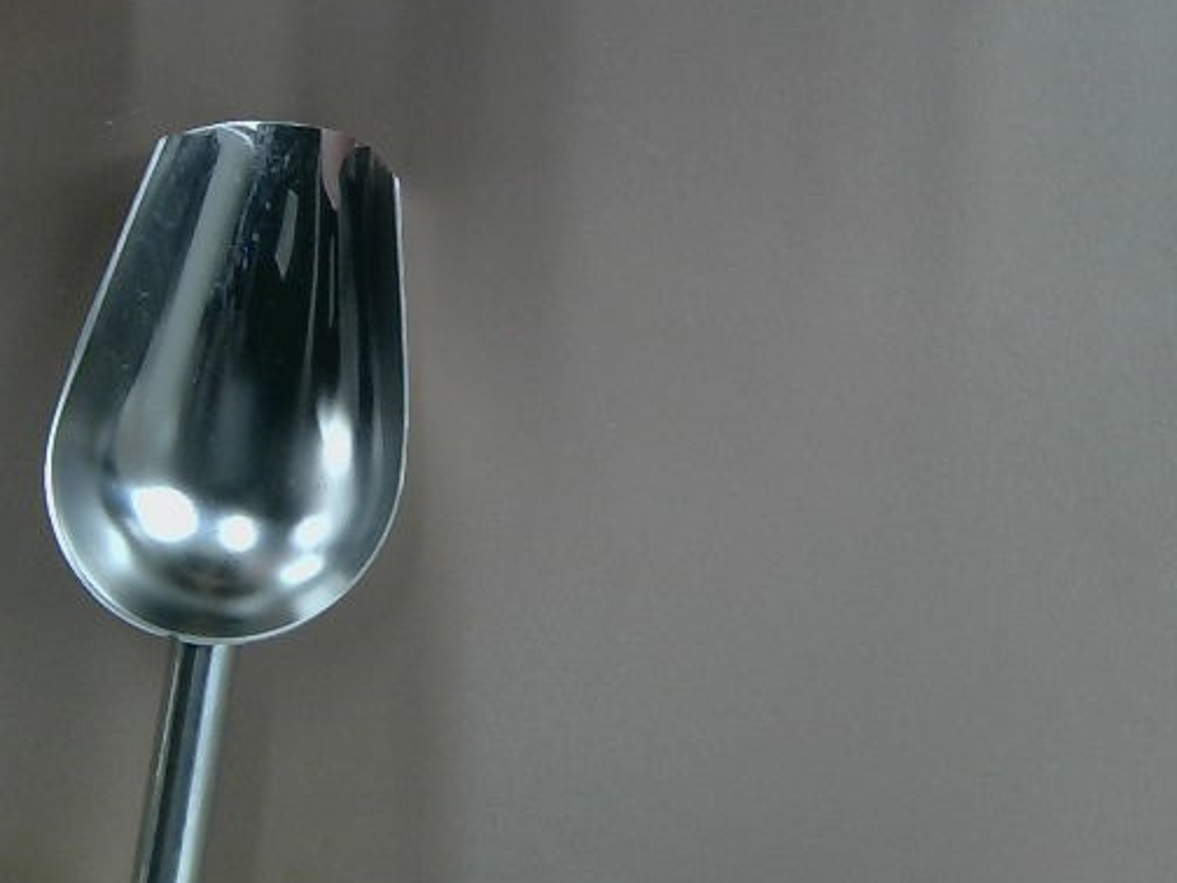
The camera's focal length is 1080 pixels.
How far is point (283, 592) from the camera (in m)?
0.29
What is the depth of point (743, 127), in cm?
31.7
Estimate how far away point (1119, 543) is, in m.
0.33
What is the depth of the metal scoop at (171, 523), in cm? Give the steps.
Real size ≈ 9.1 cm
Opposite edges: (52, 523), (391, 523)
Size in the image = 391 - 52 = 339 px
Depth = focal length × real size / size in the image = 1080 × 9.1 / 339 = 29.0 cm
